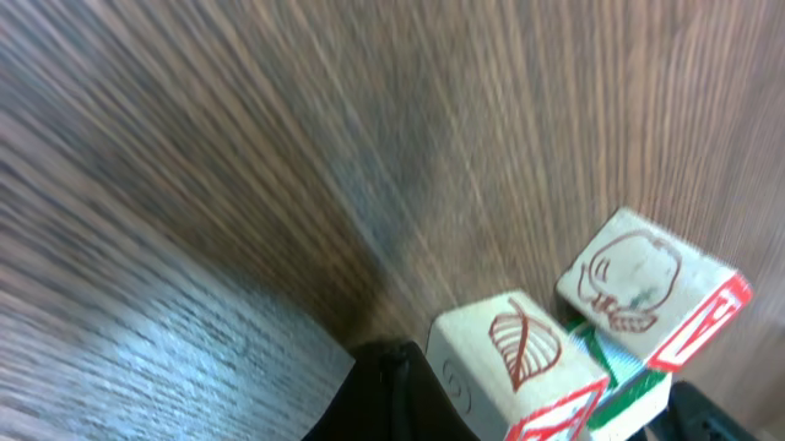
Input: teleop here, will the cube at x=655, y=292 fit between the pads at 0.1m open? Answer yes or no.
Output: yes
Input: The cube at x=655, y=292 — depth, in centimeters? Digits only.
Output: 9.7
